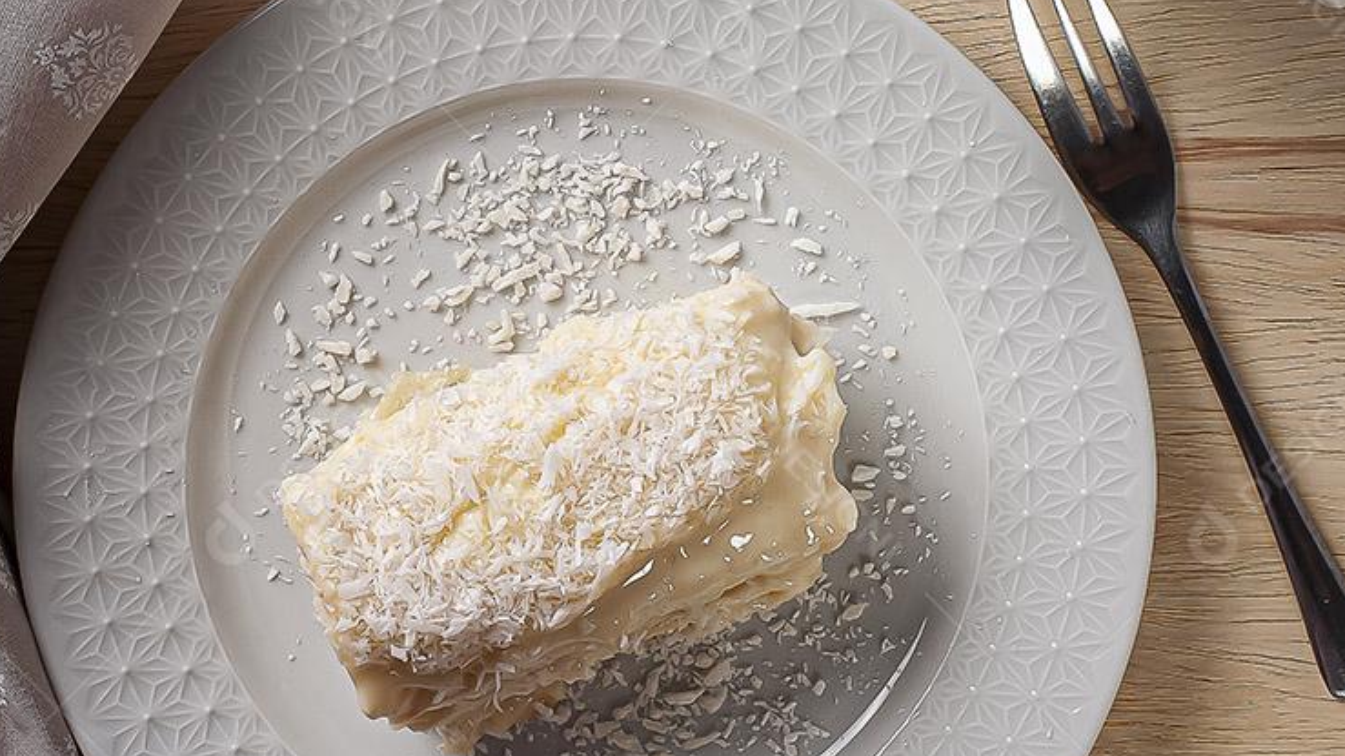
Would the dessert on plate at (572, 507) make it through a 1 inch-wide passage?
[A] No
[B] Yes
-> [A] No
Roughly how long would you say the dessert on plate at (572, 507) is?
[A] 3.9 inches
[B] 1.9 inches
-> [A] 3.9 inches
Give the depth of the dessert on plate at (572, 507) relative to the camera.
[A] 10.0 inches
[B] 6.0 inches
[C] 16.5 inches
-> [C] 16.5 inches
